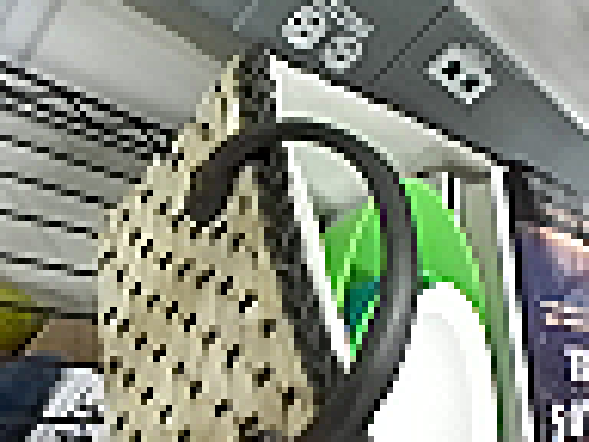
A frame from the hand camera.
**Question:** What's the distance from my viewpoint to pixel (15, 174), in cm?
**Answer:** 55.8cm

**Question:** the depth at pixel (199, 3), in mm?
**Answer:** 413mm

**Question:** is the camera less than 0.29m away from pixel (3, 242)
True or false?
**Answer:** False

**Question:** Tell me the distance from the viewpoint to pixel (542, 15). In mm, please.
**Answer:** 512mm

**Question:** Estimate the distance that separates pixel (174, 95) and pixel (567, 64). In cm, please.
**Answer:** 40.6cm

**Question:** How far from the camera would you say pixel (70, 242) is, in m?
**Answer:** 0.661m

